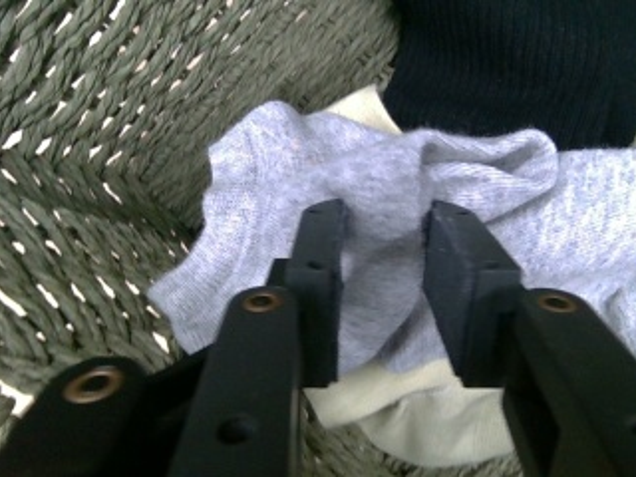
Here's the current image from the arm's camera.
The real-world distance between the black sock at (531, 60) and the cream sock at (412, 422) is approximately 127 millimetres.
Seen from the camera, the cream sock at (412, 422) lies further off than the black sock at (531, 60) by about 26 millimetres.
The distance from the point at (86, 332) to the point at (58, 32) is 77 millimetres.
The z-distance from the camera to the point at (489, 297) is 76 millimetres.
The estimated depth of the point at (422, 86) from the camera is 148 millimetres.
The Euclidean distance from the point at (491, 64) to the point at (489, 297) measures 91 millimetres.
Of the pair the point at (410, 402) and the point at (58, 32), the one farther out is the point at (410, 402).
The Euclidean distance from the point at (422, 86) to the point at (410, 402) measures 110 millimetres.
